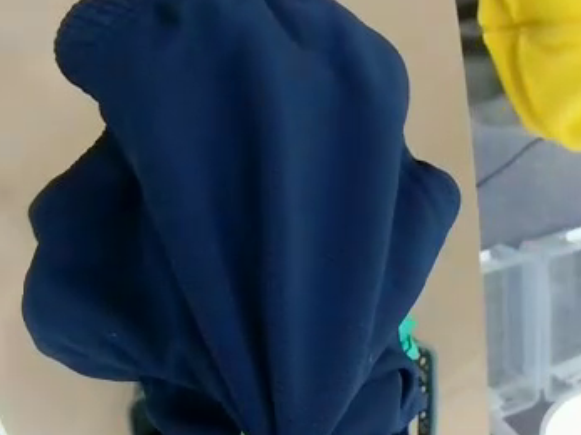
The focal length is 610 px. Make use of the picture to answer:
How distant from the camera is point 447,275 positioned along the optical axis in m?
0.706

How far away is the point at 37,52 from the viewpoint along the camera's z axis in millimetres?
541

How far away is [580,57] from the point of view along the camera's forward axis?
600 millimetres

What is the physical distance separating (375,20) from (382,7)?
1.6 centimetres

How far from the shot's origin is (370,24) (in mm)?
610

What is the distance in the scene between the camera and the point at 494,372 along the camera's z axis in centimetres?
184.8

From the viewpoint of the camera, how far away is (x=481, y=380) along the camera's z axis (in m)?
0.759

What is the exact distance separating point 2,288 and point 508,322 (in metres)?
1.573

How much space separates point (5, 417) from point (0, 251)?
0.197 meters

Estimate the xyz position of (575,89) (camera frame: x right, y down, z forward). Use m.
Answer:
(0.316, -0.150, 0.625)

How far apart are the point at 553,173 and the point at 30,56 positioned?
5.214ft

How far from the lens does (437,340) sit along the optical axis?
2.379 feet

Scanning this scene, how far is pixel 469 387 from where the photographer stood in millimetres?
756

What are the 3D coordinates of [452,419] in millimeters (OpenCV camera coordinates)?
(217, 267, 764)

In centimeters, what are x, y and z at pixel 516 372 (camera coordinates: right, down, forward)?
(73.8, 49.6, 185.1)

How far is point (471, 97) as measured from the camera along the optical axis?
84.8cm
